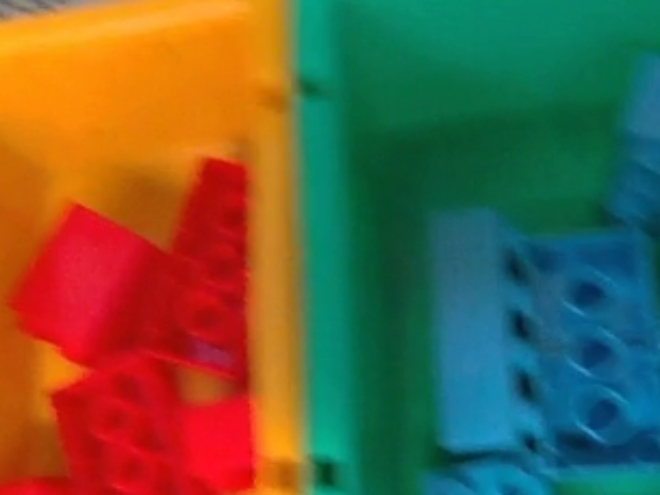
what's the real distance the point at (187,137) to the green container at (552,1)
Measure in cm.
12.1 cm

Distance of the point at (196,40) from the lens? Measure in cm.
22.5 cm

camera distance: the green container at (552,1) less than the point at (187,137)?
yes

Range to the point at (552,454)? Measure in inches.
8.5 in

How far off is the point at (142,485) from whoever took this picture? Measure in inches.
9.4 in

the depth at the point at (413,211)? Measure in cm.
26.6 cm

